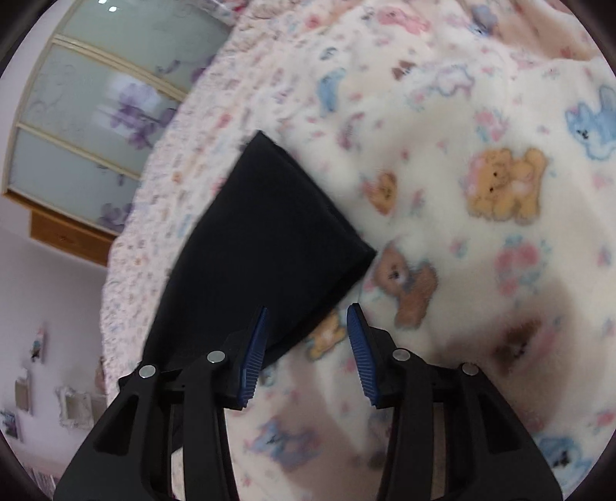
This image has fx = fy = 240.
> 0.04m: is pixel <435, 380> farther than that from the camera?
yep
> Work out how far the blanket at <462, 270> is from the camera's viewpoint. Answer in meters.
0.080m
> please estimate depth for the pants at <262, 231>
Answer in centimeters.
16.6cm
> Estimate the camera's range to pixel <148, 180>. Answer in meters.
0.937m
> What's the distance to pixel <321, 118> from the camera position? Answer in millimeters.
166mm
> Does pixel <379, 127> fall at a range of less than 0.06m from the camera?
nope
